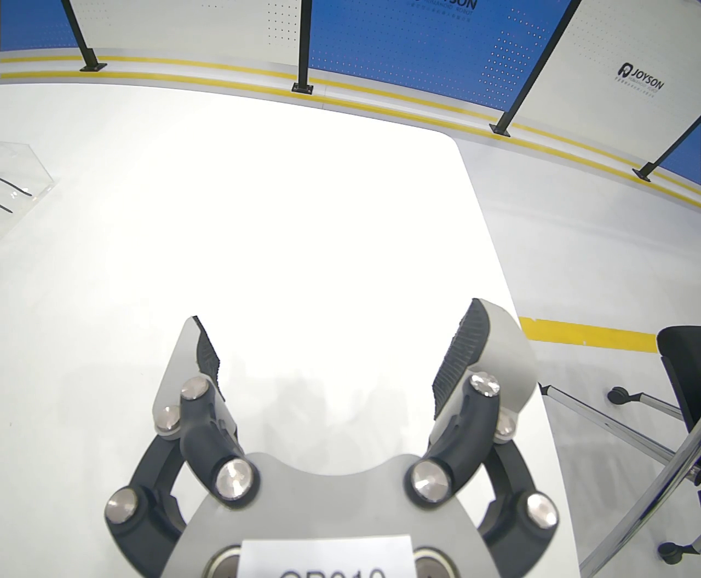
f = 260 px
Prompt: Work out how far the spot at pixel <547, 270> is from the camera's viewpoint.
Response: Looks like 128.3 cm.

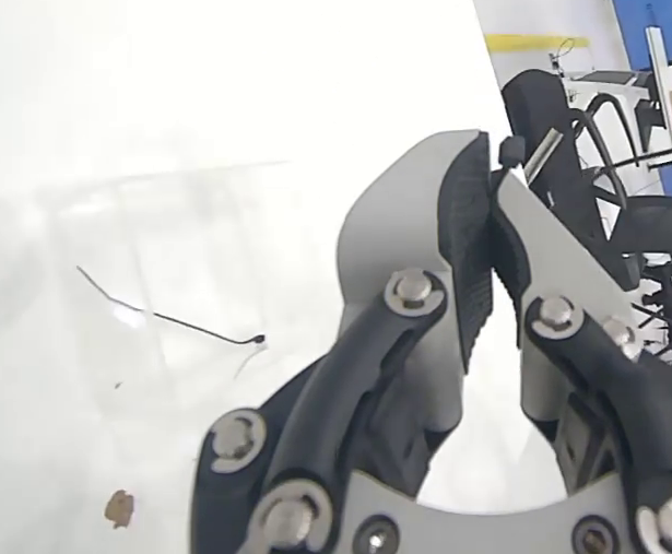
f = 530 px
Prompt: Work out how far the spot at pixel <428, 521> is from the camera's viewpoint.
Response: Looks like 6.9 cm.

